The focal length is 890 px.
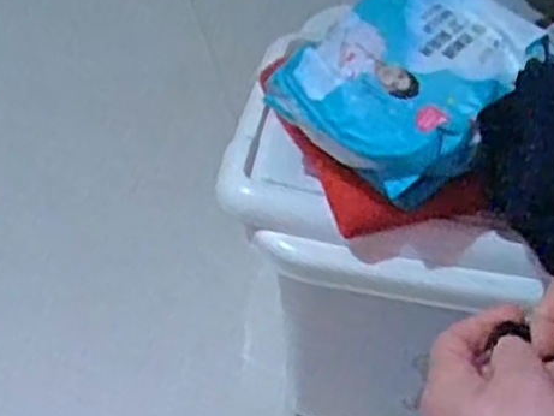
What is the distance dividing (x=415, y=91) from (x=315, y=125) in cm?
7.1

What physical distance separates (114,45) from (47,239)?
15.04 inches

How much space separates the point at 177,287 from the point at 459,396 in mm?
638

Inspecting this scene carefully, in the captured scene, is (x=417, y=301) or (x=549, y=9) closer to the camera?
(x=417, y=301)

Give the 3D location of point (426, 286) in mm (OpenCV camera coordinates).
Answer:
(104, 55, 618)

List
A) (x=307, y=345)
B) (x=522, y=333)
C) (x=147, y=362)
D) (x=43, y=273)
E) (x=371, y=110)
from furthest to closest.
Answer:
1. (x=43, y=273)
2. (x=147, y=362)
3. (x=307, y=345)
4. (x=371, y=110)
5. (x=522, y=333)

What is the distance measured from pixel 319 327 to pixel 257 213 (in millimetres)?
116

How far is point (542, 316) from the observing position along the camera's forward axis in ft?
1.314

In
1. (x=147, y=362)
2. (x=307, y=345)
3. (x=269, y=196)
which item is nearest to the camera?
(x=269, y=196)

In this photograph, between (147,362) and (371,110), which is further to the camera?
(147,362)

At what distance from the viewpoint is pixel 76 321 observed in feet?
3.270

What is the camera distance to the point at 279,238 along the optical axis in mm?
638

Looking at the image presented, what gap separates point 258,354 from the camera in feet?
2.969

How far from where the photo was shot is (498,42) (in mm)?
625

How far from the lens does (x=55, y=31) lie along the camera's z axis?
1.501m

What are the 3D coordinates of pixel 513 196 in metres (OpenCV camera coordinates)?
(0.167, -0.008, 0.617)

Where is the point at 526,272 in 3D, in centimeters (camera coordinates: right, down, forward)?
(17.3, 4.4, 60.5)

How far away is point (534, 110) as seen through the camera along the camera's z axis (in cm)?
58.2

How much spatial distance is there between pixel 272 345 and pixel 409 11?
15.57 inches

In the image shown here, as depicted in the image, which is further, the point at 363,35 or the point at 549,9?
the point at 549,9

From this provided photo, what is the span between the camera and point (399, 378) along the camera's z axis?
2.420 feet

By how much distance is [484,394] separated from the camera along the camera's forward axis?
349 mm

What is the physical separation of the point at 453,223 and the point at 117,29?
3.002ft
